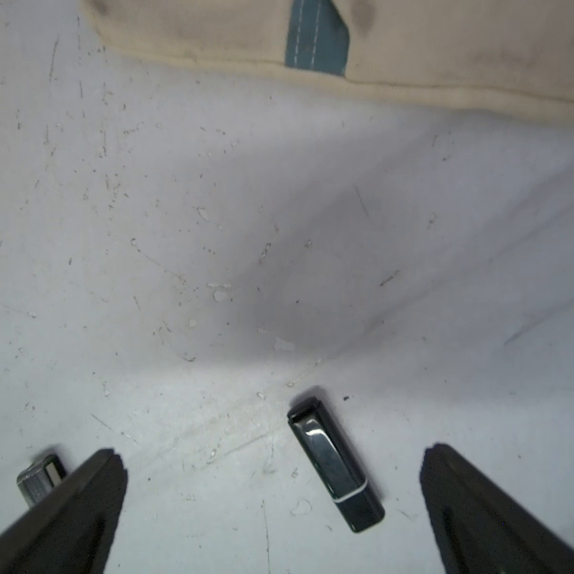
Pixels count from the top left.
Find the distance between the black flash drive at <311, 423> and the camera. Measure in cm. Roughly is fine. 14 centimetres
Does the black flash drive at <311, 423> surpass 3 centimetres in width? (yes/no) No
